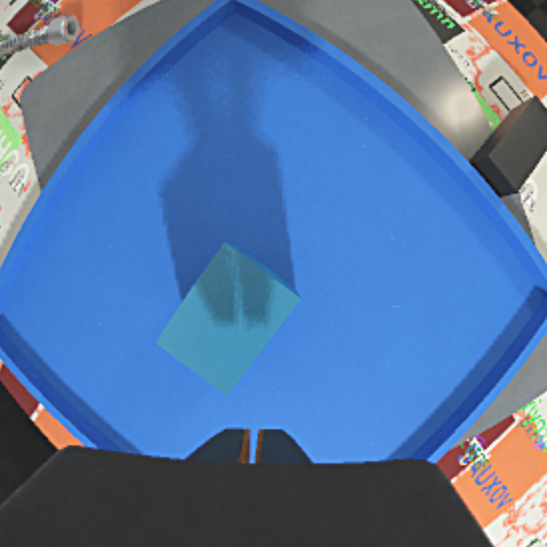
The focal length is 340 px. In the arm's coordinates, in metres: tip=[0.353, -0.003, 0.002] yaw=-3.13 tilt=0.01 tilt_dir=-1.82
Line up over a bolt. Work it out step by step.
Bolt: at (40, 36)
Where the gripper would land: (264, 373)
Offset right in the picture ~ -0.178 m
Offset up in the picture ~ 0.259 m
Picture right, in the arm's axes = (cos(yaw), sin(yaw)) = (cos(-3.13), sin(-3.13)) = (-1.000, -0.012)
Picture up, in the arm's axes = (-sin(yaw), cos(yaw)) = (0.012, -1.000)
Move = offset right * picture right + offset up * picture up = -0.178 * (-1.000, -0.012) + 0.259 * (0.012, -1.000) = (0.181, -0.257) m
New position = tip + move = (0.353, -0.003) + (0.181, -0.257) = (0.534, -0.260) m
Length of the move = sqrt(0.181**2 + (-0.257)**2) = 0.314 m
Already lined up (within 0.02 m)? 0.314 >= 0.02, so no
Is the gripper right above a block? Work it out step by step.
Block: at (228, 318)
Where the gripper would land: (264, 373)
Offset right in the picture ~ -0.014 m
Offset up in the picture ~ 0.042 m
Picture right, in the arm's axes = (cos(yaw), sin(yaw)) = (cos(-3.13), sin(-3.13)) = (-1.000, -0.012)
Picture up, in the arm's axes = (-sin(yaw), cos(yaw)) = (0.012, -1.000)
Move = offset right * picture right + offset up * picture up = -0.014 * (-1.000, -0.012) + 0.042 * (0.012, -1.000) = (0.015, -0.042) m
New position = tip + move = (0.353, -0.003) + (0.015, -0.042) = (0.368, -0.045) m
Length of the move = sqrt(0.015**2 + (-0.042)**2) = 0.045 m
Lined up (within 0.02 m)? 0.045 >= 0.02, so no
